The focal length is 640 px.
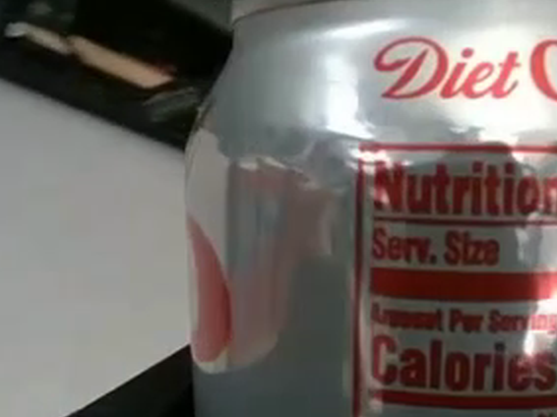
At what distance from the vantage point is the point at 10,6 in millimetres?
556

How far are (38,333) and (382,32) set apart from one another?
1.089 feet

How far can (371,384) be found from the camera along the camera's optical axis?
0.061 meters

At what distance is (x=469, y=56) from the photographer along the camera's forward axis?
0.062 m

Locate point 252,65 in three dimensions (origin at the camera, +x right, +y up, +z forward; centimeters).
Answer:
(-0.3, 1.6, 7.2)

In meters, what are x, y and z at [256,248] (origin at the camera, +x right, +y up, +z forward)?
(-0.002, -0.004, 0.068)

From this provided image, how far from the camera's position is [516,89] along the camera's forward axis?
6.0cm

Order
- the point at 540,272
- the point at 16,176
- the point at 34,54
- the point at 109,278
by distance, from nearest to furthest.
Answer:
the point at 540,272
the point at 109,278
the point at 16,176
the point at 34,54

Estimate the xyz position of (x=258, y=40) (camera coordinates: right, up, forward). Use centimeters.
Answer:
(-0.2, 1.9, 7.3)

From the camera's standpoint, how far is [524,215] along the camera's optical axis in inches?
2.29

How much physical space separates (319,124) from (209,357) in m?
0.031

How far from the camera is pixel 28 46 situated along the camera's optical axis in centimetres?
58.3

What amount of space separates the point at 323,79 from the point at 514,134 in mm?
20

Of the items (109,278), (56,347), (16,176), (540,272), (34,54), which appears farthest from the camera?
(34,54)

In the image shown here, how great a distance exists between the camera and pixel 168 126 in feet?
2.005

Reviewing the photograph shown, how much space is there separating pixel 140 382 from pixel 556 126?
60mm

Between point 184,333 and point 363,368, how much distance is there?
0.359 meters

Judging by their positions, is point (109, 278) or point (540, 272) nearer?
point (540, 272)

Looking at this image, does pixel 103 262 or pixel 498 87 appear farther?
pixel 103 262

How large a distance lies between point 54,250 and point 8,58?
228 mm

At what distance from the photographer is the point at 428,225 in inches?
2.33

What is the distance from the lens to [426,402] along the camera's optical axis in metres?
0.060
